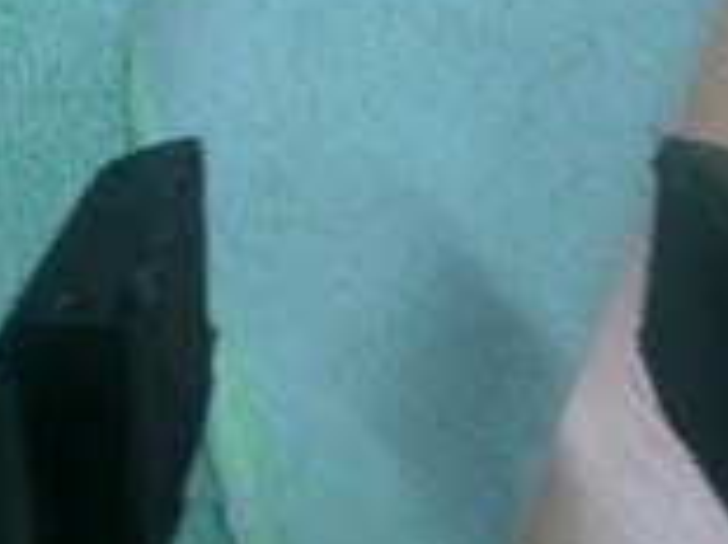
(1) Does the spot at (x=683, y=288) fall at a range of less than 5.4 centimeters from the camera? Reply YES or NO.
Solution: NO.
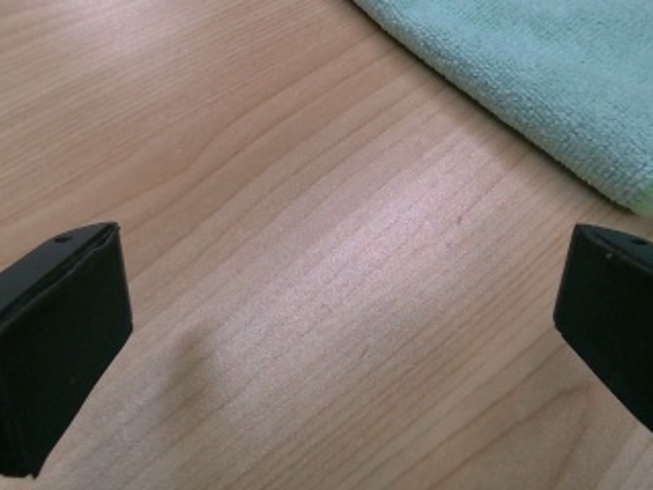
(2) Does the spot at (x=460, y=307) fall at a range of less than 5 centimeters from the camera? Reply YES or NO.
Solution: NO.
